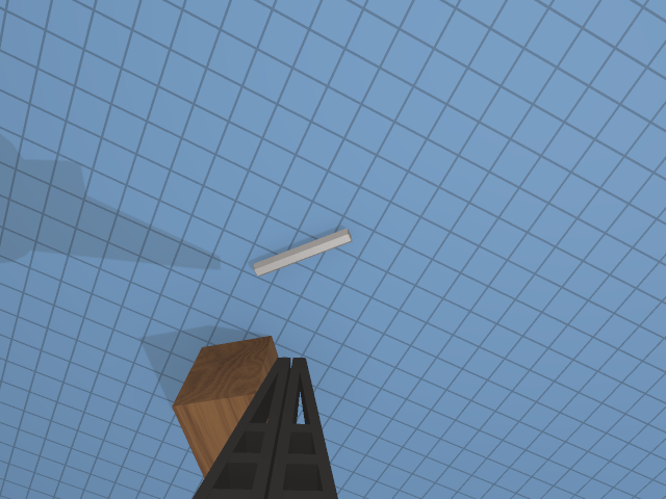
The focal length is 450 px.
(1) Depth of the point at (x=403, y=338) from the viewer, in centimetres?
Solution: The estimated depth of the point at (x=403, y=338) from the camera is 16 cm.
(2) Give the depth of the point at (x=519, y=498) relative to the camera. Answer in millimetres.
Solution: In camera coordinates, the point at (x=519, y=498) has a depth of 195 mm.
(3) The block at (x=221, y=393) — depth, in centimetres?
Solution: The block at (x=221, y=393) has a depth from the camera of 14 cm.
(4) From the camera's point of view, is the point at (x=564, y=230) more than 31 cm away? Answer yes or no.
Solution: No
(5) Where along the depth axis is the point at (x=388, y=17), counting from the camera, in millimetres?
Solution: The point at (x=388, y=17) sits 124 mm from the camera.
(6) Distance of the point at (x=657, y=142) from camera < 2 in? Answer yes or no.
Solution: No
